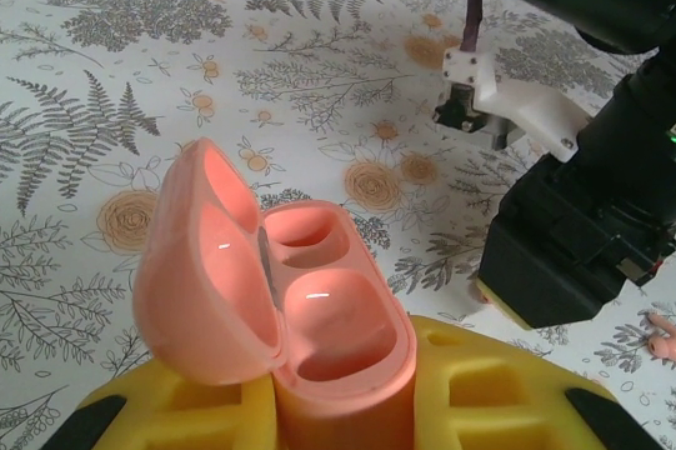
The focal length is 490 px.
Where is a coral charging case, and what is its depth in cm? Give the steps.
Position in the image: (248, 293)
Edge pixels: (148, 242), (413, 334)
Size in pixels = √((413 - 148)² + (334 - 242)²) = 281 px
True size ≈ 3.9 cm
Depth = focal length · true size / size in pixels = 490 · 3.9 / 281 = 6.8 cm
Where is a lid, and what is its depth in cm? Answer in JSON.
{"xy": [209, 320], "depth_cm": 5.5}
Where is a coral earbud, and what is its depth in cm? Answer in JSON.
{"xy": [672, 346], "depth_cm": 29.8}
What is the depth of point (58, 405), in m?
0.203
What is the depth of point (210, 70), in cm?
35.2
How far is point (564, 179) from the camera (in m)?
0.213
